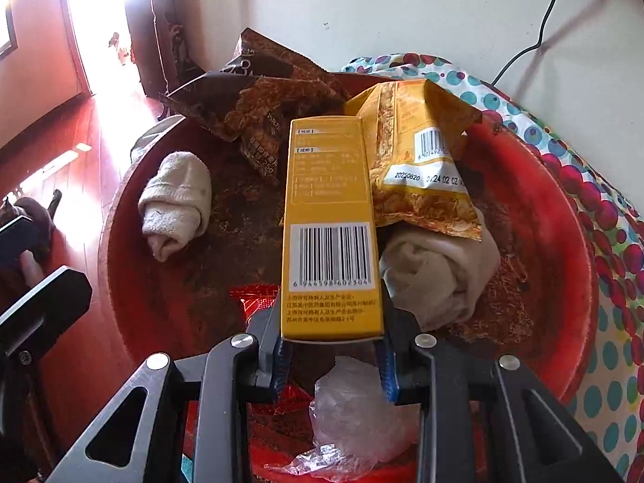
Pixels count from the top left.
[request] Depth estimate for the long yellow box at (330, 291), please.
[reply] The depth is 8.0cm.
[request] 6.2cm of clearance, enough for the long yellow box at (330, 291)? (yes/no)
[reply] Yes
